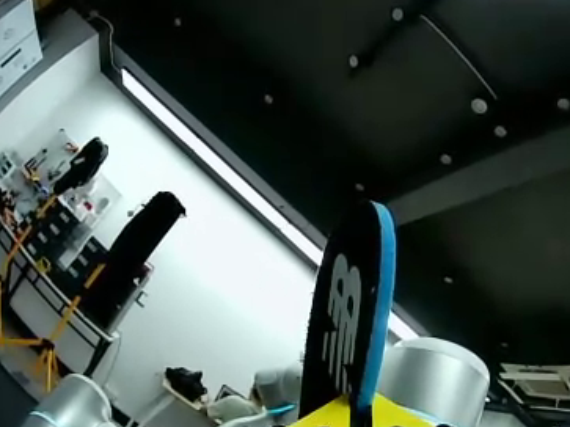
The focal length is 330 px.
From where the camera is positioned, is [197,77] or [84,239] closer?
[84,239]

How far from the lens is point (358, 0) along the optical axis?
6.614 feet

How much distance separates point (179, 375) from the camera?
7.661 feet

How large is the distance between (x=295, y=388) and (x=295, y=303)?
2887mm

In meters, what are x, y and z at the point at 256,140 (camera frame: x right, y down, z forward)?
(-0.303, -0.733, 3.295)

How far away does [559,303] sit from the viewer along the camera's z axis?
233.4cm

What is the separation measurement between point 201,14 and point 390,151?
8.205ft

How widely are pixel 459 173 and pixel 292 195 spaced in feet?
5.40

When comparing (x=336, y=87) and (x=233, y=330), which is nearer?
(x=336, y=87)

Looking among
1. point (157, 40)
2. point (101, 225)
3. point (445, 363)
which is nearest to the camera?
point (445, 363)

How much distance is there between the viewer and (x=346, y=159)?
3.34 meters

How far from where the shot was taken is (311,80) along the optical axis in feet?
9.44

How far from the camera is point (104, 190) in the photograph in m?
2.96

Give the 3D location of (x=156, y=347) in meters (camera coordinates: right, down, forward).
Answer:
(-1.225, 1.129, 2.683)

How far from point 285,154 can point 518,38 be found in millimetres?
2393

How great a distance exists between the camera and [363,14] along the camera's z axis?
208.3 cm

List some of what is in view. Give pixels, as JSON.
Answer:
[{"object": "insole", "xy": [357, 300]}]

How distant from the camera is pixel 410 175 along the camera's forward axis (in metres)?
2.79
